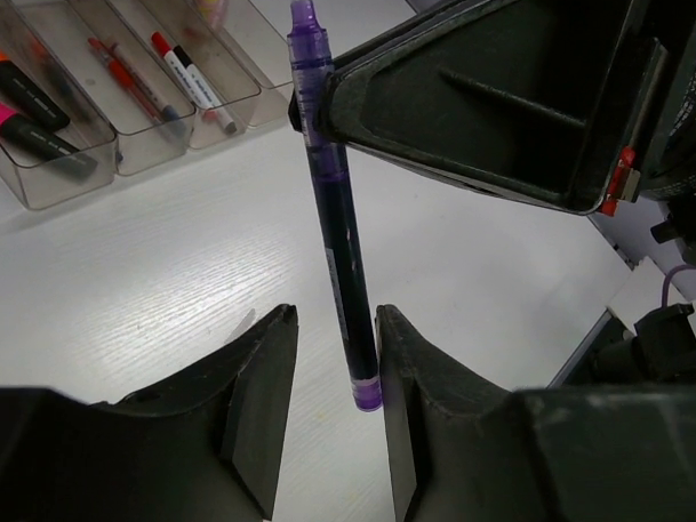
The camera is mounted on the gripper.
Compute the norm of the vector from the white wood-grain desk seen at [153, 267] to the thin red pen seen at [119, 65]. [metres]

Around 0.234 meters.

Compute the norm of the vector from the white marker seen at [193, 79] to the orange-capped black highlighter seen at [22, 85]. [metres]

Around 0.159 meters.

Compute the norm of the vector from the point at [325, 165] to the pink-capped black highlighter seen at [33, 131]. [metres]

Around 0.384 meters.

Compute the norm of the vector from the point at [356, 198] to the slim purple-blue pen seen at [336, 223]. [metres]

Around 0.417 meters.

